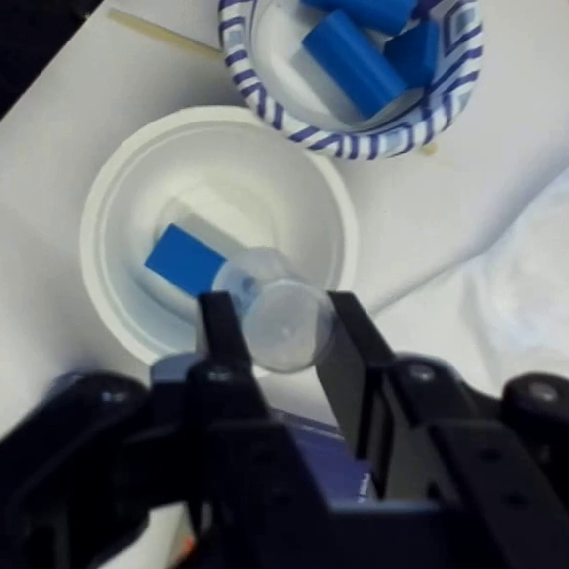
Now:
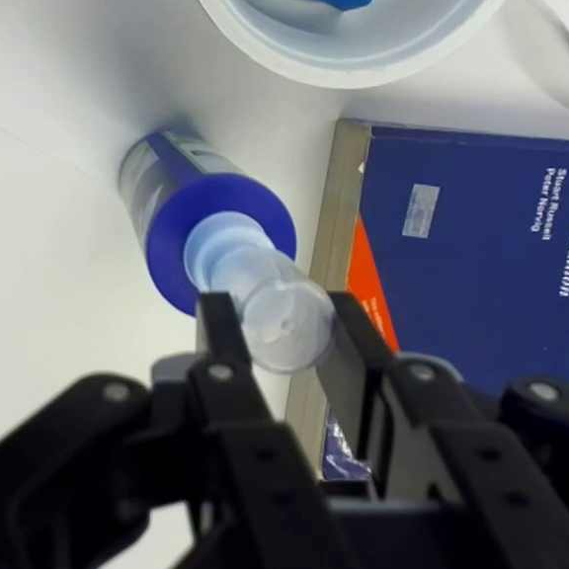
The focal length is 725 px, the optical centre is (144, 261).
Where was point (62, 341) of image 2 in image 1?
out of view
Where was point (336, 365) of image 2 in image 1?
on the gripper
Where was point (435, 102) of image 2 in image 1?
[294, 396]
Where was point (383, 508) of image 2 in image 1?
on the gripper
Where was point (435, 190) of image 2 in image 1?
hidden
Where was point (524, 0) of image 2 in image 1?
hidden
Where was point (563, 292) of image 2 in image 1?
out of view
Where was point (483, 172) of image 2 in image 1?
hidden
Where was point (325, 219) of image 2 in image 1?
hidden
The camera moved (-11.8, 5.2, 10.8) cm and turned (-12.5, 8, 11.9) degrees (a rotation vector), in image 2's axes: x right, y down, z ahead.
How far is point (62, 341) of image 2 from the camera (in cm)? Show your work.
In image 1: out of view, so can't triangulate
Estimated depth ≈ 40.5 cm
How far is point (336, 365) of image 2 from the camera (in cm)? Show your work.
In image 1: it moves with the camera, so can't triangulate
Estimated depth ≈ 15.4 cm
